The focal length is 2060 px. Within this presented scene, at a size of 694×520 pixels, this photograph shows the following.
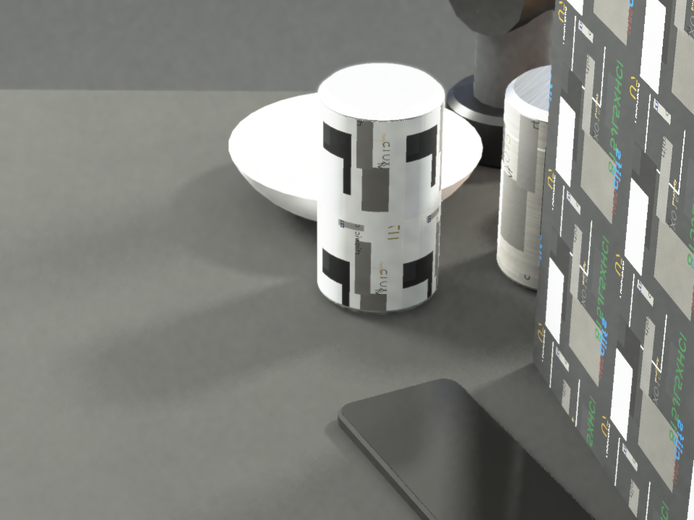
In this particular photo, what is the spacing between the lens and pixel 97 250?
116.9cm

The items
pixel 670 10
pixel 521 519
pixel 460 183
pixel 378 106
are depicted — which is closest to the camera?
pixel 670 10

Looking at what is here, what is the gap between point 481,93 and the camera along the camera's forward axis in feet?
4.136

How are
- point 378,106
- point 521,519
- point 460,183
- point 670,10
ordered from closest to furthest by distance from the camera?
point 670,10 < point 521,519 < point 378,106 < point 460,183

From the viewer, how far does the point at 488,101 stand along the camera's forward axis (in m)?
1.259

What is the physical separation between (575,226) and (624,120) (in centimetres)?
9.0

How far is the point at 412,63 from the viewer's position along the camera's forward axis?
307.6 cm

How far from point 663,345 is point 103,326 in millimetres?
336

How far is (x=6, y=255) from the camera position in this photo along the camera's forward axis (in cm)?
116.3

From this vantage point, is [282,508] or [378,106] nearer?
[282,508]

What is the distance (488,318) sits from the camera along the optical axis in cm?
110.8

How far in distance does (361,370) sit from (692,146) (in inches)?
11.01

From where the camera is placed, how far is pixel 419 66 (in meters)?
3.065

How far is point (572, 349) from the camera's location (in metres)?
1.007

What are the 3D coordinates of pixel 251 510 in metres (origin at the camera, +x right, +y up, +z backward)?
(-0.044, -0.116, -0.954)

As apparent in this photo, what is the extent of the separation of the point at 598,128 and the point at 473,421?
16.4cm

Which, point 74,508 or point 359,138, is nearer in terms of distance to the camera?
point 74,508

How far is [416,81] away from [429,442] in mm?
202

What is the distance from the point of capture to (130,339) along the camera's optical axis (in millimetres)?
1085

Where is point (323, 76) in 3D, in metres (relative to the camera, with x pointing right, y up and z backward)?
(-0.035, 0.269, -3.030)

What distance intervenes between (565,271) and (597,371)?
55mm

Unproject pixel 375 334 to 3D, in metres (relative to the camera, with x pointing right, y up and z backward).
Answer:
(0.015, -0.040, -1.092)
